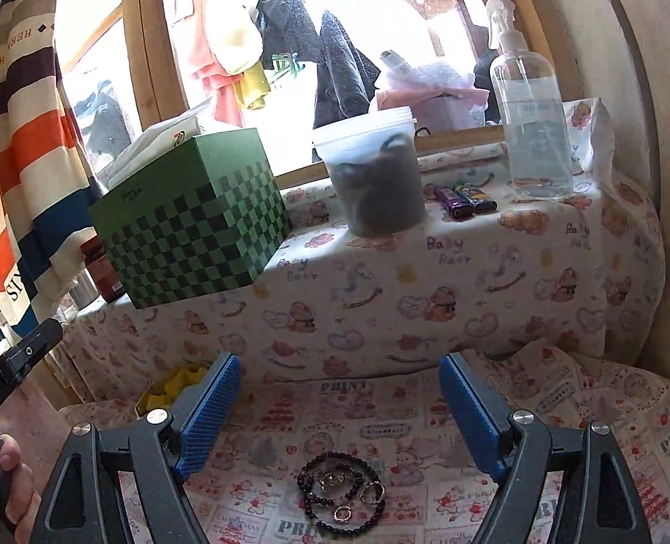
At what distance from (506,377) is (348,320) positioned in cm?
16.9

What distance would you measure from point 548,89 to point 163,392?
0.563m

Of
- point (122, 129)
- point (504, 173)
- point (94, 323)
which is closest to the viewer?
point (504, 173)

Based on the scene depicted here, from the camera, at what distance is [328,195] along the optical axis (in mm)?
340

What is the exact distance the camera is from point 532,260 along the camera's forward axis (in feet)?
0.717

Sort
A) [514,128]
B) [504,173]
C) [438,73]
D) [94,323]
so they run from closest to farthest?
[514,128] → [504,173] → [438,73] → [94,323]

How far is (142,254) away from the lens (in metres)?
0.248

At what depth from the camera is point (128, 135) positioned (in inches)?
25.24

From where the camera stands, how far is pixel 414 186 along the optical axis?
0.816 feet

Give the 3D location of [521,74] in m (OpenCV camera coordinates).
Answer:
(0.172, -0.186, 0.189)

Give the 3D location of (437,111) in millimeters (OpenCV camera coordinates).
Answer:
(142, -225, 352)

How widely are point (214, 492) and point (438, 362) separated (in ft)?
0.851

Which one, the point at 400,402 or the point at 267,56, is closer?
the point at 400,402

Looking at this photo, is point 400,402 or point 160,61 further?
point 160,61

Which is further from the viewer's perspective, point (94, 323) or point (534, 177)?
point (94, 323)

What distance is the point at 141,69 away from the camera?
331mm

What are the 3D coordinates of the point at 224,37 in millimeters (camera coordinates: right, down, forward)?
(-256, -537, 482)

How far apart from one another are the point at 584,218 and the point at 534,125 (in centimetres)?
9.8

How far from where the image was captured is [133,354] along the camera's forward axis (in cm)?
37.5

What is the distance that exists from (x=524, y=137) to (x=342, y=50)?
490 mm

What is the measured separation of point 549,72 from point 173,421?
0.355 m

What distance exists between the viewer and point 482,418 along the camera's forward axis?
0.224ft

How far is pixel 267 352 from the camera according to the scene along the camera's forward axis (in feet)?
1.038
